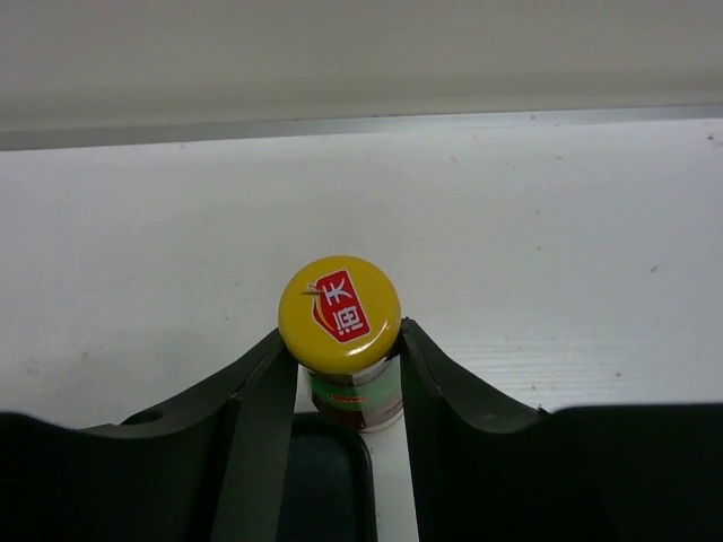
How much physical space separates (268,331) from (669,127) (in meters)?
0.387

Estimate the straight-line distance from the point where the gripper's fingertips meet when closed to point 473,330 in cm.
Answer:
20.5

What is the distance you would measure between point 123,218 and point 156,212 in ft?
0.098

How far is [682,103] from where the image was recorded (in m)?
0.403

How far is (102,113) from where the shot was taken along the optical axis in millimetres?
438

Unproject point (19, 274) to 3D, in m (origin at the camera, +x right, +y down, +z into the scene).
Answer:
(-0.295, 0.000, 0.377)

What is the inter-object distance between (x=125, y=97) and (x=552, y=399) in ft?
1.492

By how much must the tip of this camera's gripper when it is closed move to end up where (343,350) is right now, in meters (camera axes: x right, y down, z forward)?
(0.000, 0.000, -0.035)

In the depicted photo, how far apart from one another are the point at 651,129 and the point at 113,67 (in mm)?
475

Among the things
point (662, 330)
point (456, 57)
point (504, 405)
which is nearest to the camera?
point (504, 405)

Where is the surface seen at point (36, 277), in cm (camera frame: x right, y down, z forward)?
(-27.9, 0.2, 37.5)

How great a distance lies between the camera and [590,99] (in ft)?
1.338

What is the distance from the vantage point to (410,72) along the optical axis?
38.7 cm

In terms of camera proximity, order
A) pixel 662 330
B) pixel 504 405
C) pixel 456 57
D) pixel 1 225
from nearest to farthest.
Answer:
pixel 504 405 < pixel 662 330 < pixel 456 57 < pixel 1 225

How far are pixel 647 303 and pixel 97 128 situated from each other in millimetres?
522

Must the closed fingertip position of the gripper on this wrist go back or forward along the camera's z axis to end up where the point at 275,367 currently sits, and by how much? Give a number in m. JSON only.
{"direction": "back", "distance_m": 0.043}

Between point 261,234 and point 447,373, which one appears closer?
point 447,373

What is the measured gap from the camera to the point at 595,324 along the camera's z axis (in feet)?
1.076

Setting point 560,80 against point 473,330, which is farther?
point 560,80

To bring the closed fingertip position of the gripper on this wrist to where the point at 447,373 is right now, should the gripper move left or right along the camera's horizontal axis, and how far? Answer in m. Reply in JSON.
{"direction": "right", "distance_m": 0.023}

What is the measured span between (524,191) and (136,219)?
336 millimetres

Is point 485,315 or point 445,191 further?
point 445,191

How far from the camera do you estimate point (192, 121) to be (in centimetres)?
43.4

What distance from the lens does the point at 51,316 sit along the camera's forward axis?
0.360m

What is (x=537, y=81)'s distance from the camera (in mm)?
394

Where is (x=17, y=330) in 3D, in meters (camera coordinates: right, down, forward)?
(-0.282, 0.045, 0.358)

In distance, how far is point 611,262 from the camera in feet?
1.131
